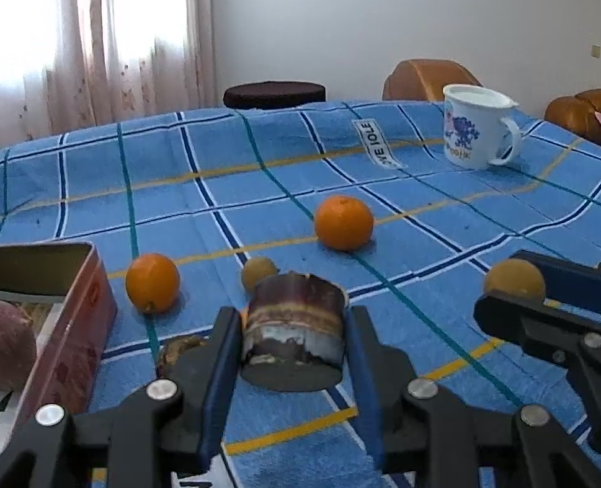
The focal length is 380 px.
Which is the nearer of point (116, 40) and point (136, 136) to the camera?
point (136, 136)

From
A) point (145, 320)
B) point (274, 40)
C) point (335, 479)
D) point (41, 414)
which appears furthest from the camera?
point (274, 40)

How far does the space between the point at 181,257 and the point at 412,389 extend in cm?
23.6

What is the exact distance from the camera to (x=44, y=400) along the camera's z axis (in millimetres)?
124

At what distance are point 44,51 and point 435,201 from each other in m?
1.385

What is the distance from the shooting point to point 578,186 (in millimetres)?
371

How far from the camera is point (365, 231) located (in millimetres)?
287

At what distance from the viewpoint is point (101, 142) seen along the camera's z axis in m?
0.395

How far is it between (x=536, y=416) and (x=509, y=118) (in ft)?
1.500

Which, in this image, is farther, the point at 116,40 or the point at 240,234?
the point at 116,40

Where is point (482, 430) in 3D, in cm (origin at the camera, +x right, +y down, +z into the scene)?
(4.0, 4.1, 6.9)

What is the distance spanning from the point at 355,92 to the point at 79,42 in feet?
5.945

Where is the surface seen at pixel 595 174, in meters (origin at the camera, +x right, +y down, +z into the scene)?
(0.371, -0.080, 0.363)

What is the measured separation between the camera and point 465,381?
0.179 m

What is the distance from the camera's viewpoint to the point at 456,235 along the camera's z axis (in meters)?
0.304

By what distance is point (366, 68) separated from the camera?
232.1 centimetres

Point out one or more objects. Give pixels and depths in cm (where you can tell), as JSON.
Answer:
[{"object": "dark purple sugarcane chunk", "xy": [293, 325], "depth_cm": 11.0}, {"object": "dark stub", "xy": [180, 347]}, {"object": "small brown fruit", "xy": [259, 273]}, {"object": "open pink tin", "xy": [81, 288], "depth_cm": 18.2}]

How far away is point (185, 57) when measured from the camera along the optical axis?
1946mm
